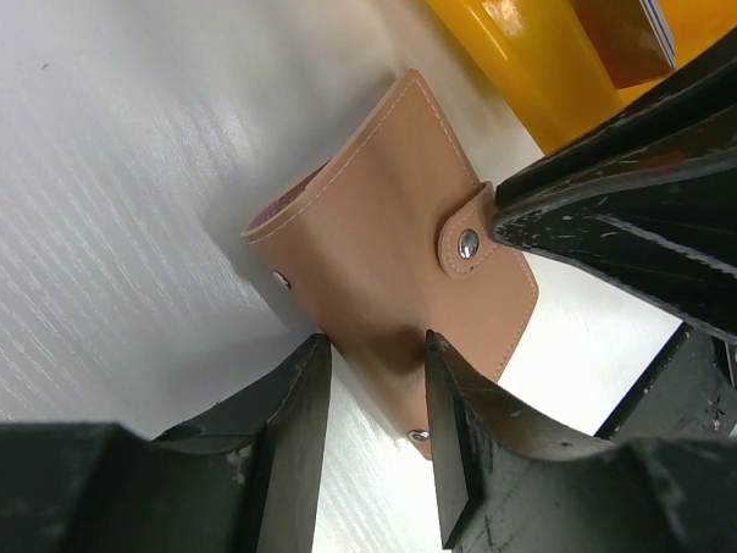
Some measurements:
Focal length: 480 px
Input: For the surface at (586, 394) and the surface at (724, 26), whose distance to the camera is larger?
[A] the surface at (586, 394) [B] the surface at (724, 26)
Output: A
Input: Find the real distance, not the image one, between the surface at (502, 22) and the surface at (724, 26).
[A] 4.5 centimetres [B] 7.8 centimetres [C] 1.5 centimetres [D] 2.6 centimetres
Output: B
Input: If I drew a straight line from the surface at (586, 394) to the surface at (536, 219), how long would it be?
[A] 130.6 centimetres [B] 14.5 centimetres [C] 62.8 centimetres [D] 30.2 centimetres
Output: B
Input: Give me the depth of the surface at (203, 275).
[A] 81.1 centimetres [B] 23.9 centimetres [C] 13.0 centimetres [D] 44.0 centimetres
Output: C
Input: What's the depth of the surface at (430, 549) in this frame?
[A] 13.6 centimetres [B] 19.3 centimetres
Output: B
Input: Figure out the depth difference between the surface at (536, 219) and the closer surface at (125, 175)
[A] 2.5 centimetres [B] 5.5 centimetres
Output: A
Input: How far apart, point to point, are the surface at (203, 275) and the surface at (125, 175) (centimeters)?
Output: 3.1 centimetres.
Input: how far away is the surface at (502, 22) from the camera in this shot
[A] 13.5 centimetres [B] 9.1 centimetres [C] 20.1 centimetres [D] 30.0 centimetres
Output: A
